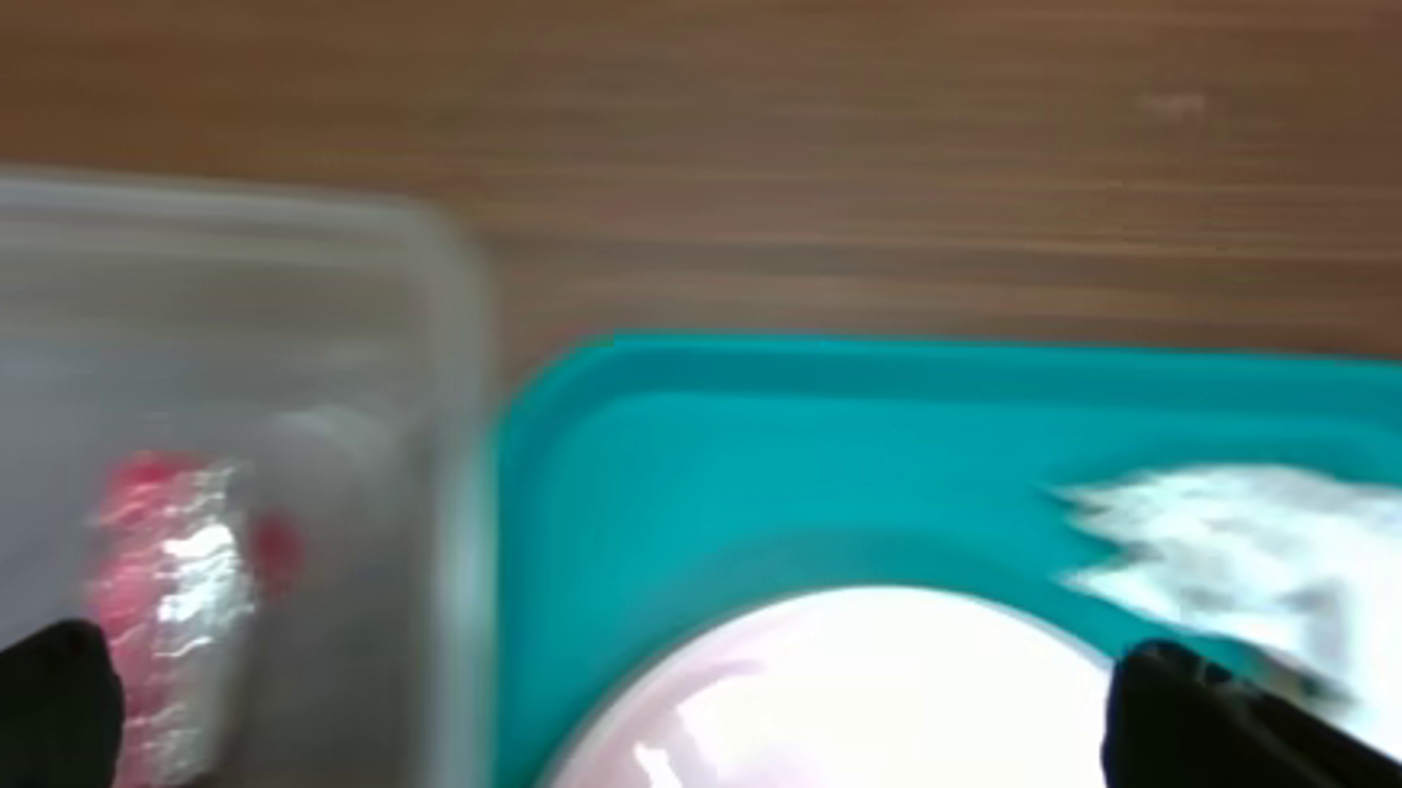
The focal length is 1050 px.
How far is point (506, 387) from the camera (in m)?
0.287
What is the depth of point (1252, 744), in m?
0.075
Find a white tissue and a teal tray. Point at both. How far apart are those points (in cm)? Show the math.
White tissue: at (1303, 564), depth ≈ 26.3 cm
Teal tray: at (737, 471), depth ≈ 28.3 cm
Offset in the image plane ≈ 14.3 cm
Depth offset = 28.3 − 26.3 = 2.0 cm
Straight-line distance = √(offset in the image plane² + depth offset²) = √(14.3² + 2.0²) = 14.4 cm
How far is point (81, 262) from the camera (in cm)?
28.2
